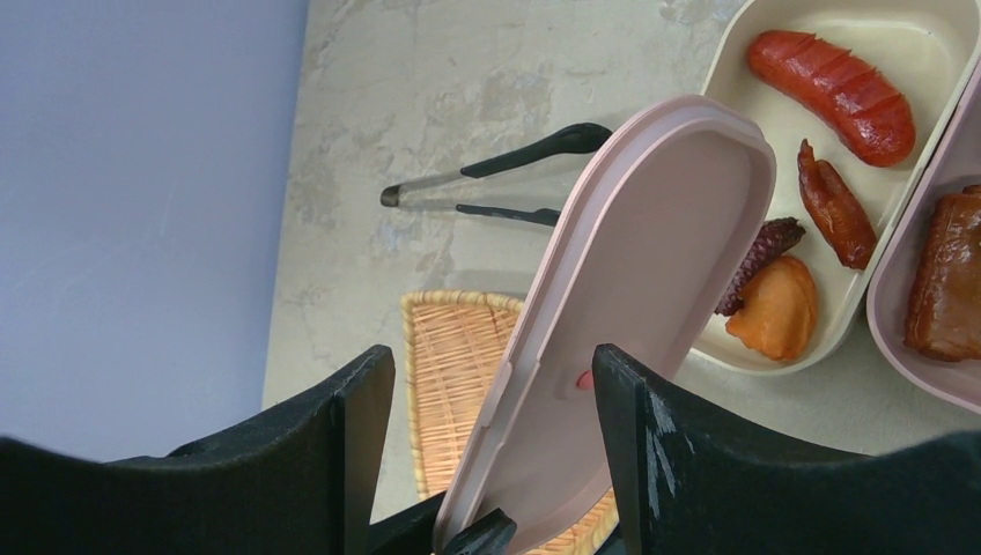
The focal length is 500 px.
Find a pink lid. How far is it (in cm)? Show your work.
Location: (669, 199)
Edge pixels: (501, 506), (723, 106)
Apparent span = sqrt((723 - 501)^2 + (506 - 106)^2) = 457 px
True span ≈ 14.4 cm
Depth = focal length * true span / apparent span = 500 * 14.4 / 457 = 15.8 cm
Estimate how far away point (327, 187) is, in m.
0.559
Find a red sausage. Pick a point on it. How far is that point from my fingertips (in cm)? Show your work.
Where the fingertips would meet: at (493, 373), depth ≈ 14.8 cm
Red sausage: at (809, 68), depth ≈ 23.7 cm
Forward = object depth - fingertip depth = 23.7 - 14.8 = 8.9 cm
Right of the fingertips ≈ 15.0 cm
Down from the fingertips ≈ -12.9 cm
Total distance = sqrt(forward^2 + right^2 + down^2) = sqrt(8.9^2 + 15.0^2 + (-12.9)^2) = 21.7 cm
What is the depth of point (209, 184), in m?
0.579
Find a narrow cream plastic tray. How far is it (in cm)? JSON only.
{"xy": [914, 37], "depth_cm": 23.0}
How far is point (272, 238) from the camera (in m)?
0.633
